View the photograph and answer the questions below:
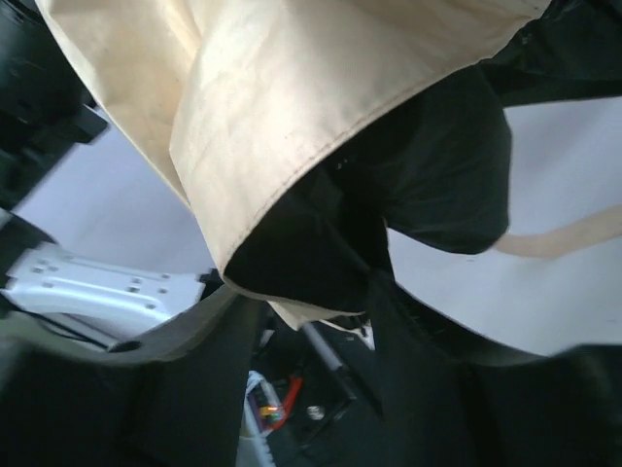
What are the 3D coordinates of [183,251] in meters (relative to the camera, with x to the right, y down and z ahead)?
(-0.237, 0.037, 0.678)

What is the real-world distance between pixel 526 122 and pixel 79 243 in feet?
2.20

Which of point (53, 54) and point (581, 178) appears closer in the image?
point (53, 54)

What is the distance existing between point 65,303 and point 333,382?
0.28m

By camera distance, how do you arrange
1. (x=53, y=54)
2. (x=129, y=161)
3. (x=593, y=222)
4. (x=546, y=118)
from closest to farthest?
(x=53, y=54), (x=593, y=222), (x=546, y=118), (x=129, y=161)

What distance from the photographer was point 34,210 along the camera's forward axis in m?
0.56

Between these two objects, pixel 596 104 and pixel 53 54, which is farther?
pixel 596 104

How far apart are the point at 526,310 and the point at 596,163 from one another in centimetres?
17.0

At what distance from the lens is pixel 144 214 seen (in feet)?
2.05

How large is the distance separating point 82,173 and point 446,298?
53.8 cm

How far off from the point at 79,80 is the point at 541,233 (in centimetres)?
38.5

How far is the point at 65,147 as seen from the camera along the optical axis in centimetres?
20.9

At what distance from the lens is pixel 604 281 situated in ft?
0.99

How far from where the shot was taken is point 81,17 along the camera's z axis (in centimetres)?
15.3

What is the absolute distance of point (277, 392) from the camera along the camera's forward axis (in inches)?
16.74

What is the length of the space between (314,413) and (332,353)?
6.8cm

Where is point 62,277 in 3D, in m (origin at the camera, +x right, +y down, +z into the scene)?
(-0.255, 0.047, 0.376)

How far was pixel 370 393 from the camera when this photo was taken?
37.0cm

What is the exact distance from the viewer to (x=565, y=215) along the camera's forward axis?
0.36m

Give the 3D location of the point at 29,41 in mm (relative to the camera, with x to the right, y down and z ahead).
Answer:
(-122, -81, 160)

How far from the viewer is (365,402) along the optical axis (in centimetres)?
36.5

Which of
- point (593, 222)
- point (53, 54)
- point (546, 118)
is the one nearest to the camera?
point (53, 54)

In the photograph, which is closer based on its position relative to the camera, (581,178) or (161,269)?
(581,178)
